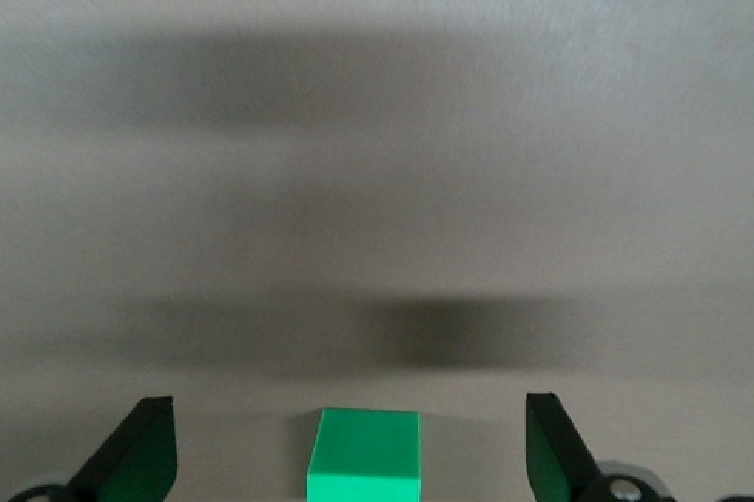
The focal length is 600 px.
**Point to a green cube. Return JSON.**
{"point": [367, 462]}

